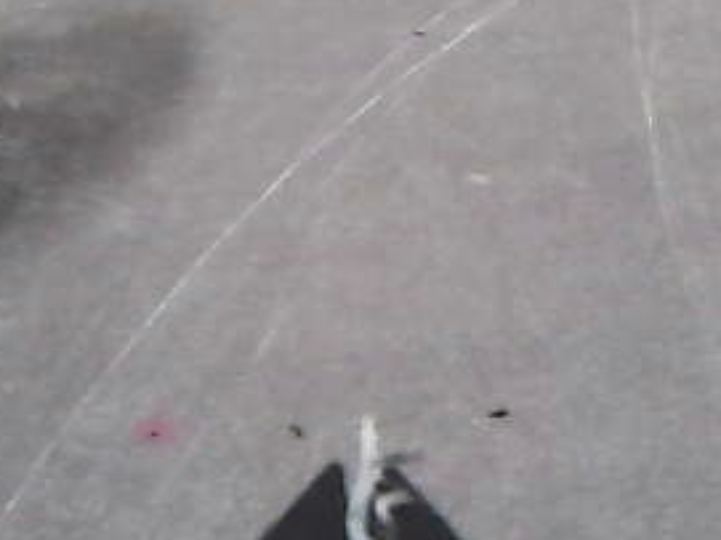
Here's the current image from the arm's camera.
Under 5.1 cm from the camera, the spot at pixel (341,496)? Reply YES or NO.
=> NO
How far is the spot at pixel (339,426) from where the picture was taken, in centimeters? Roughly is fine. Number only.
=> 31
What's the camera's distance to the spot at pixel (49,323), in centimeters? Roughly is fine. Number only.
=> 35
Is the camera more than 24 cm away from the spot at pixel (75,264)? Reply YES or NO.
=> YES
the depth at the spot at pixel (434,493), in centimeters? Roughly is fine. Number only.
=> 29
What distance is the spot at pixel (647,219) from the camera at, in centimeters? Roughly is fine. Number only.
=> 38
